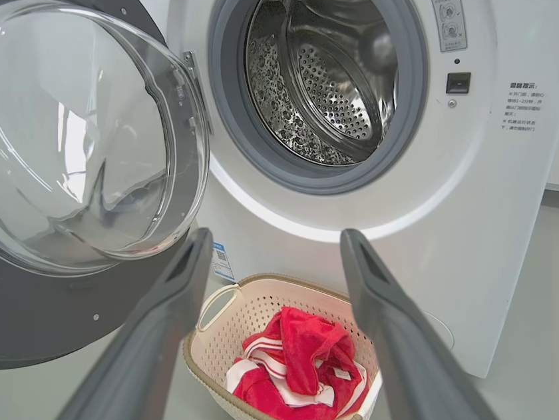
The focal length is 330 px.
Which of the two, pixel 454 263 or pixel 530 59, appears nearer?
pixel 530 59

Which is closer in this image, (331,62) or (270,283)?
(270,283)

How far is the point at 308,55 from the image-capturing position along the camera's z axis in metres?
0.795

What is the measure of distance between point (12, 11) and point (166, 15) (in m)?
0.261

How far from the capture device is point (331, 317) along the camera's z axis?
54.7 centimetres

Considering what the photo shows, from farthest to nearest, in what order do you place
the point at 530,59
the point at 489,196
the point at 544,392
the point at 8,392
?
1. the point at 8,392
2. the point at 544,392
3. the point at 489,196
4. the point at 530,59

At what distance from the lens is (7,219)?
253 mm

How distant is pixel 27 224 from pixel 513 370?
2.314 ft

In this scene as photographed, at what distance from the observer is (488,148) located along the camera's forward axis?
0.345m

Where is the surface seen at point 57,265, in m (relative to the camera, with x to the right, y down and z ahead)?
(-0.210, 0.051, 0.295)

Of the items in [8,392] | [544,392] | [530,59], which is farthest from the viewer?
[8,392]

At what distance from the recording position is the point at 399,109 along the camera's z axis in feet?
1.264

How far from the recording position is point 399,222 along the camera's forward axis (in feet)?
1.471

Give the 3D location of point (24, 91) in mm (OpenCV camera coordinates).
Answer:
(-210, -98, 261)

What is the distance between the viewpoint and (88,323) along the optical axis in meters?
0.339

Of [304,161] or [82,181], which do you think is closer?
[82,181]

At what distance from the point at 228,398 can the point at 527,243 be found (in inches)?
15.55

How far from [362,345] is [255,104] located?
0.442 m

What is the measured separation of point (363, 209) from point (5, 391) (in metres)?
0.772

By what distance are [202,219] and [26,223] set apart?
413 millimetres

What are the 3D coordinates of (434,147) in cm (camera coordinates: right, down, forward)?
(17.6, -7.2, 38.9)

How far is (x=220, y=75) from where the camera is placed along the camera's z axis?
1.658ft

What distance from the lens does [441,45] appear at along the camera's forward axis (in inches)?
13.42
